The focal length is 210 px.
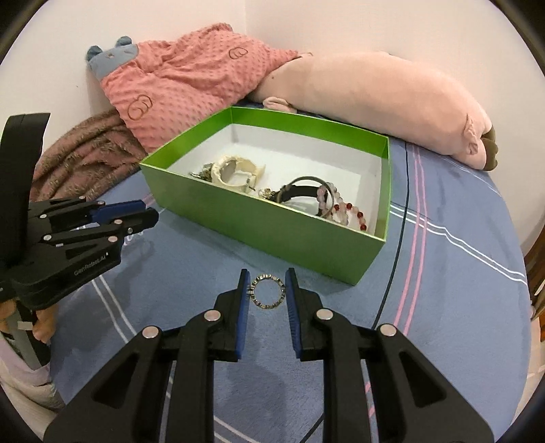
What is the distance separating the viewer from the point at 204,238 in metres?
0.232

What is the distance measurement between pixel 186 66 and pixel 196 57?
0.217 feet

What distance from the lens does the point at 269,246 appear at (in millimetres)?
206

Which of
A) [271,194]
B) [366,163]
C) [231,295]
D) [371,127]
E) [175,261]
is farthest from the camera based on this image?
[371,127]

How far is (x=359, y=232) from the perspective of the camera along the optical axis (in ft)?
0.458

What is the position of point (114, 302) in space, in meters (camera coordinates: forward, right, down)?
(0.171, -0.169, 0.088)

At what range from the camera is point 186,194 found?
0.211 meters

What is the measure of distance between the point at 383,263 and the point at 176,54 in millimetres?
638

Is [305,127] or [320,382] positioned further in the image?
[305,127]

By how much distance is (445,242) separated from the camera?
212 mm

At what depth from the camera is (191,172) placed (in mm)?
311

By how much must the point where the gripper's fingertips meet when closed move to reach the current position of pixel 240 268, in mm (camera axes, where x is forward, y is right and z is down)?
(76, -29, 9)

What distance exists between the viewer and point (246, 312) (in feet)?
0.284

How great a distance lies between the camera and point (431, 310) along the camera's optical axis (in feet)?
0.515

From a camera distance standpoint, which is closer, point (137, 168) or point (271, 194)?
point (271, 194)

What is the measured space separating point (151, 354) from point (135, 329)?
152 mm

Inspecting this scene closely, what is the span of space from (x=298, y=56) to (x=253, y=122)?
389 millimetres

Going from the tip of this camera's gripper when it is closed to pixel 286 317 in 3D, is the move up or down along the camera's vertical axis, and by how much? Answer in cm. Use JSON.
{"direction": "down", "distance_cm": 4.7}

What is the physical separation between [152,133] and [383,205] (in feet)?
1.282

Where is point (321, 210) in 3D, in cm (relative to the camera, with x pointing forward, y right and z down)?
(21.7, 5.5, -1.3)

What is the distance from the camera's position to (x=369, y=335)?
0.066 meters

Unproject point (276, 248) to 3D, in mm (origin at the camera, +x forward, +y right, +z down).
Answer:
(202, 7, 25)

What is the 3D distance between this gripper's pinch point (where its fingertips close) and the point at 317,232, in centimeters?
5.5

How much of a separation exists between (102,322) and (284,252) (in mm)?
215

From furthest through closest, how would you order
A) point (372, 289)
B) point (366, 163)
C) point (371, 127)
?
1. point (371, 127)
2. point (366, 163)
3. point (372, 289)

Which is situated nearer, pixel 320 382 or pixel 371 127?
pixel 320 382

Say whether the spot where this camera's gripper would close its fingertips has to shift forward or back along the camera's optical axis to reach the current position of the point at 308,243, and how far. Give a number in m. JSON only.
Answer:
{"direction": "forward", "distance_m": 0.044}
